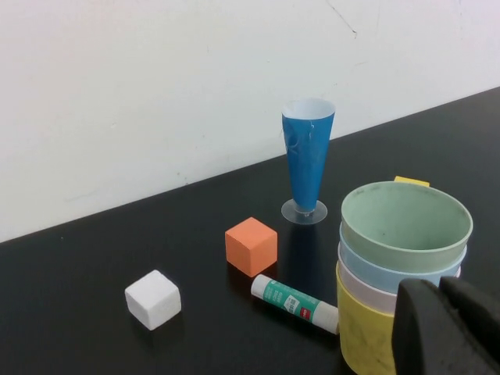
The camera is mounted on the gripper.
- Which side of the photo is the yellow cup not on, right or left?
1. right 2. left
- 2
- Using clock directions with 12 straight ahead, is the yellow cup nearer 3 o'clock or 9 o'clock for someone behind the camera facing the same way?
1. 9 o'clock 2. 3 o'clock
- 2
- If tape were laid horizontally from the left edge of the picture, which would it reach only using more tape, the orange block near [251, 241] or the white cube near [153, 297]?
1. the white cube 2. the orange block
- 2
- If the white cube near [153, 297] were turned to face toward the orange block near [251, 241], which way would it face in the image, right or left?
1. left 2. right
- 2
